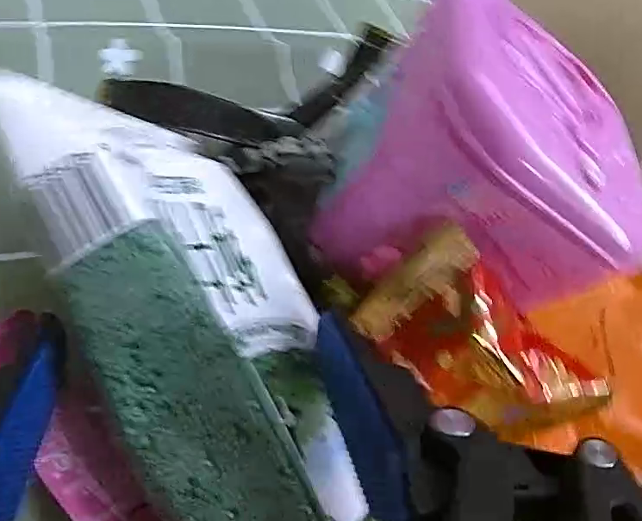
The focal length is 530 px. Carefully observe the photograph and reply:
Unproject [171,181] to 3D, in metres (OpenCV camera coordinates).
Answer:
(-0.033, -0.018, 0.114)

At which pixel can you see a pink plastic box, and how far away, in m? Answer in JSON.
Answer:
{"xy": [496, 138], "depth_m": 0.106}

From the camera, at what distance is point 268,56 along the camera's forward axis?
0.697 ft

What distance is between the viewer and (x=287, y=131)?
0.174 meters

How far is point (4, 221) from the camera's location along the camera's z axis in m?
0.129

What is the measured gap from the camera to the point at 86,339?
0.305 feet

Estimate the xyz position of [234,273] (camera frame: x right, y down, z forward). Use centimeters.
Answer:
(-1.9, 0.3, 11.4)

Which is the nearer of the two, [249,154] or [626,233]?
[626,233]

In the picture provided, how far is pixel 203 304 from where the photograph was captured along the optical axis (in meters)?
0.098

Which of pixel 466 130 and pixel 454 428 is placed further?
pixel 466 130

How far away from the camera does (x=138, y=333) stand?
0.309 ft

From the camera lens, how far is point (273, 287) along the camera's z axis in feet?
0.393

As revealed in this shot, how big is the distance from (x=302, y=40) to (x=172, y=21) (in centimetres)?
6.2

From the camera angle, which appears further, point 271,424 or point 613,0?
point 613,0

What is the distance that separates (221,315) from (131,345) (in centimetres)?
2.0

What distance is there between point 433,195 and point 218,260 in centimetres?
5.2

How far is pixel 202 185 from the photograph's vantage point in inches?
4.81

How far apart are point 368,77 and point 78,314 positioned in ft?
0.452
